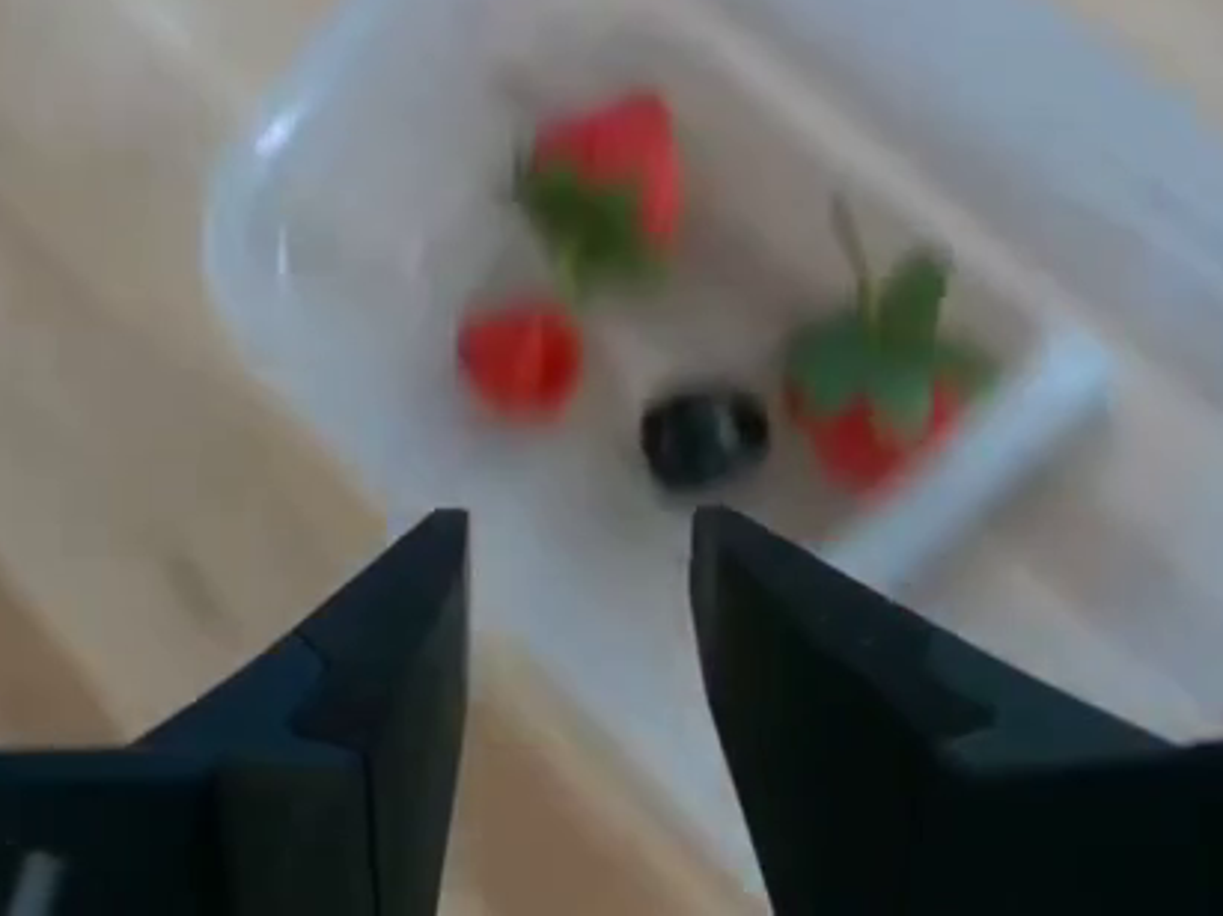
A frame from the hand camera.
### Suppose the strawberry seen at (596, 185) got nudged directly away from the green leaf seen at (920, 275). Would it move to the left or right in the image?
left

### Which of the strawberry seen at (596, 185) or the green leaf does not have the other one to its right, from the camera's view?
the green leaf

